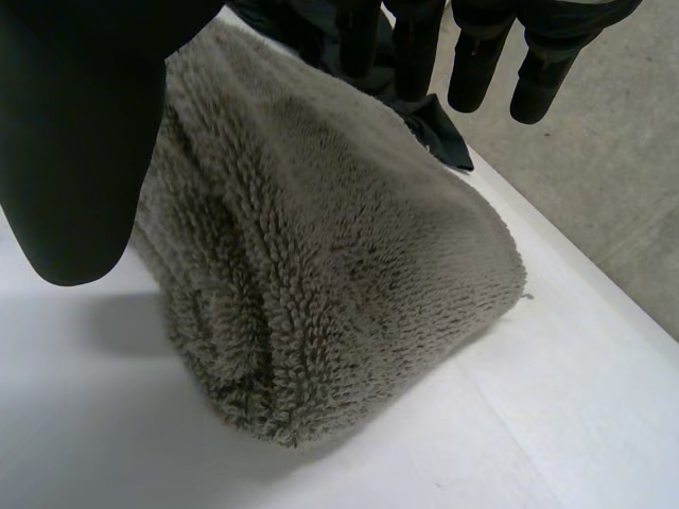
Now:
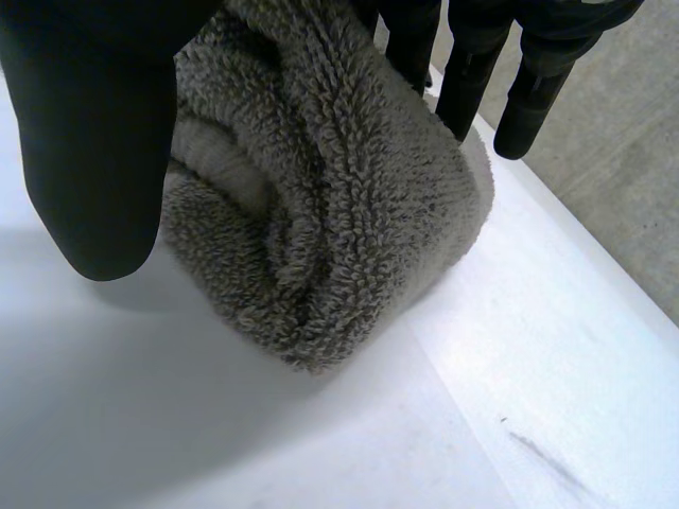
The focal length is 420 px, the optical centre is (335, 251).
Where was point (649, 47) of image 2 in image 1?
[675, 122]
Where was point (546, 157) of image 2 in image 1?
[580, 224]
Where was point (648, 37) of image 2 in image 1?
[673, 114]
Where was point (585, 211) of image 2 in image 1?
[625, 279]
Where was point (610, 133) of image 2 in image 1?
[644, 202]
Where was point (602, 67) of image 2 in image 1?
[629, 140]
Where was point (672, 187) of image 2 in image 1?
out of view
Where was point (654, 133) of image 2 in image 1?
out of view
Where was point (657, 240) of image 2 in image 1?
out of view
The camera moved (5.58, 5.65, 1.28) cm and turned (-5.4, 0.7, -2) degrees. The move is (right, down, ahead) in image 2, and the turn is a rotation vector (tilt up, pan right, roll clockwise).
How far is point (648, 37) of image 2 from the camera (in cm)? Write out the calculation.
In image 1: (673, 114)
Lens distortion: small
Without the rotation = (673, 114) rotated by (5.4, -0.7, 2) degrees = (682, 83)
Shift in y = 83 - 37 = 46 px
Pixels from centre = 83 - 251 = -168 px
Depth = (focal length * move down - pixels from centre * move ahead) / shift = (420 * 5.65 - (-168) * 1.28) / 46 = (2373 - (-215.04)) / 46 = 2588.04 / 46 = 56.3 cm
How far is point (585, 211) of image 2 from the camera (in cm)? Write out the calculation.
In image 1: (625, 279)
Lens distortion: small
Without the rotation = (625, 279) rotated by (5.4, -0.7, 2) degrees = (616, 249)
Shift in y = 249 - 211 = 38 px
Pixels from centre = 249 - 251 = -2 px
Depth = (focal length * move down - pixels from centre * move ahead) / shift = (420 * 5.65 - (-2) * 1.28) / 38 = (2373 - (-2.56)) / 38 = 2375.56 / 38 = 62.5 cm
